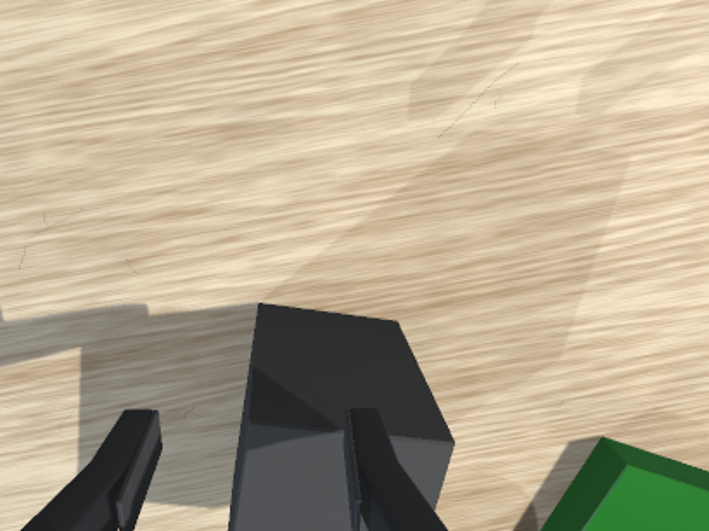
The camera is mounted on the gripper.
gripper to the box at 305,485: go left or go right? right
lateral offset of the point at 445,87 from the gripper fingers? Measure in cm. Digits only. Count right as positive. +6.8
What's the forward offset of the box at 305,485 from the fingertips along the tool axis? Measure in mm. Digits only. 8
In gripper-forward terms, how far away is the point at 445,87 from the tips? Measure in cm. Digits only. 10.3
